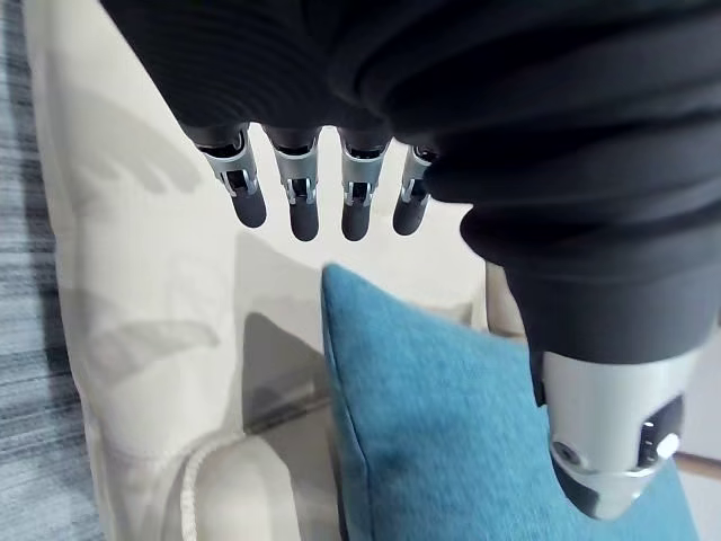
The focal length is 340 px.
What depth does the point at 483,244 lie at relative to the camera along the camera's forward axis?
70 mm

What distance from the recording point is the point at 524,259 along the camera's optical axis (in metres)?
0.062

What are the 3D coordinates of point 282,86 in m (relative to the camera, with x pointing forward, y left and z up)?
(0.073, 0.019, 0.041)

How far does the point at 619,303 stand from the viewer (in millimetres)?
57

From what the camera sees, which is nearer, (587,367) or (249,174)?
(587,367)

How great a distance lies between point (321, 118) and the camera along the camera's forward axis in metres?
0.085

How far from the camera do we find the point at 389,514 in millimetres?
184

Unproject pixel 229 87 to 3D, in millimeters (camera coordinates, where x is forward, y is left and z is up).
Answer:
(74, 30, 42)

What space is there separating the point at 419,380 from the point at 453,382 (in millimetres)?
23

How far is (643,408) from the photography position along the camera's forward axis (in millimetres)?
66

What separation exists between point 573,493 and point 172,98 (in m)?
0.138

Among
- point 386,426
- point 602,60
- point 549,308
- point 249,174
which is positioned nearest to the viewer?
point 602,60

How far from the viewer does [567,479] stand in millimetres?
88

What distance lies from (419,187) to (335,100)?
7.5cm

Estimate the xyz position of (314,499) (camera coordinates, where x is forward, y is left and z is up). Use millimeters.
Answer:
(227, 36, -145)

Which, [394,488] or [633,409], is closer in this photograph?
[633,409]

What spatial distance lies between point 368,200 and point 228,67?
99 millimetres

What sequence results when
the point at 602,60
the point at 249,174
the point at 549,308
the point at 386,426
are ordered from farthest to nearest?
the point at 386,426 > the point at 249,174 > the point at 549,308 > the point at 602,60

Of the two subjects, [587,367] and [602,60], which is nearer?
[602,60]

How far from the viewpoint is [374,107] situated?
0.220 feet

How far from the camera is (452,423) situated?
0.675ft

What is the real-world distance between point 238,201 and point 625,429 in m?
0.151
